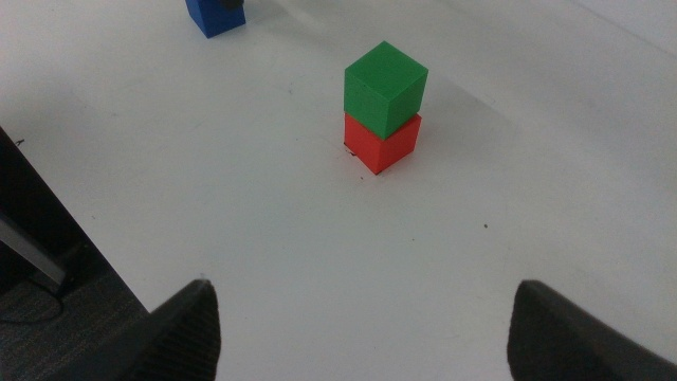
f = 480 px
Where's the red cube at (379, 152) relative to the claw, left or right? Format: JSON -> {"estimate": "right"}
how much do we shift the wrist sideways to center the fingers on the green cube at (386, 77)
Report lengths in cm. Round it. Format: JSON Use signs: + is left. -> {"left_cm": -3}
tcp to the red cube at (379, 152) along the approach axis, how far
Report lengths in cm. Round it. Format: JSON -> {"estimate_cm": 32}
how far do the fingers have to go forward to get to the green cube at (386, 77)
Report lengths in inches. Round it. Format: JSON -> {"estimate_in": 11}
